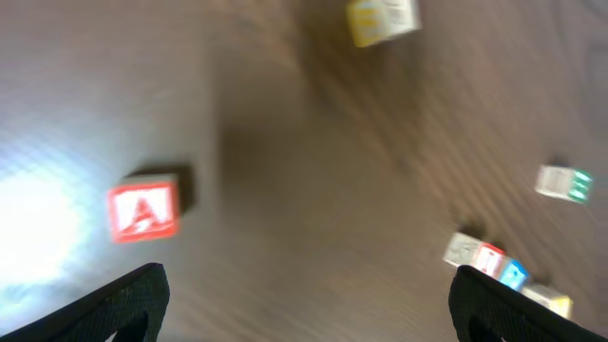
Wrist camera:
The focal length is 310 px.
- What distance is the block at x=564, y=183 from the camera at? In millimetres, please. No need to be exact.
- 306 millimetres
- Should you shift left or right to be lined up with the block at x=564, y=183?
- Right
